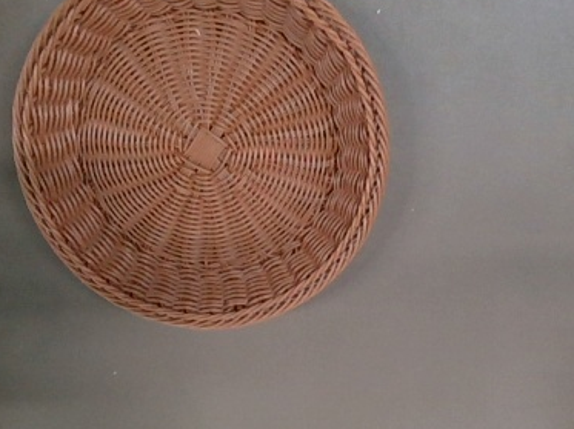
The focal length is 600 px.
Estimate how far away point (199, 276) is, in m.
0.535
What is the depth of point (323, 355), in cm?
58.6
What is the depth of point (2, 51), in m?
0.489
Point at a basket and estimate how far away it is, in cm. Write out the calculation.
Pixel: (202, 122)
Edges: (14, 137), (387, 137)
Span in pixels = 387 - 14 = 373 px
True span: about 28.7 cm
Depth = focal length * true span / span in pixels = 600 * 28.7 / 373 = 46.2 cm
